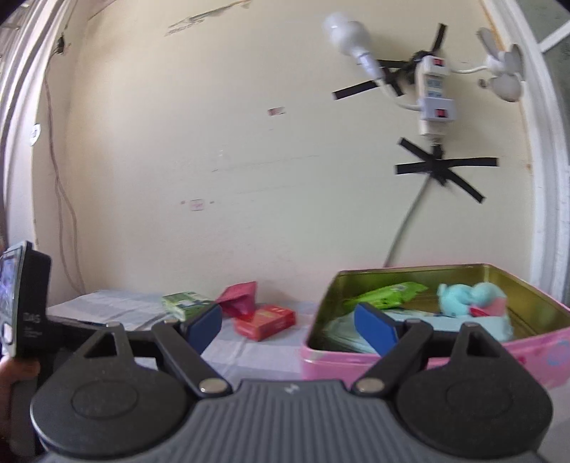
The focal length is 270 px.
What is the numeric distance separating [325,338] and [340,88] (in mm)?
454

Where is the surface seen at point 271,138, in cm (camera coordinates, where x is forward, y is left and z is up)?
(50.3, 4.2, 21.6)

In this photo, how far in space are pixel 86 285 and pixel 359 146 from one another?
36.73 inches

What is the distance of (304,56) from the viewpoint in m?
0.456

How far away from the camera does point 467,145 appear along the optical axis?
0.423 metres

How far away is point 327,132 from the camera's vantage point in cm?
47.9

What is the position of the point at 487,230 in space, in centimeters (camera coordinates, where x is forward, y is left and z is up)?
(44.2, -40.6, 3.1)

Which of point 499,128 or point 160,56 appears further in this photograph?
point 160,56

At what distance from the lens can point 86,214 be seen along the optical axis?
65.1cm

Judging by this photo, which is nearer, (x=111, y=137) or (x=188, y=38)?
(x=188, y=38)

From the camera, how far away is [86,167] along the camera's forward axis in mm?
623

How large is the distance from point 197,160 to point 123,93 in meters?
0.368

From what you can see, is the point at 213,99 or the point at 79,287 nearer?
the point at 213,99

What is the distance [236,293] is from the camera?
47.5cm

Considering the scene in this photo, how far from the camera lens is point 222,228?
55.8 centimetres

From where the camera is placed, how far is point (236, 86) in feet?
1.624

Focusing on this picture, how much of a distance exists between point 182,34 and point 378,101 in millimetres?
542

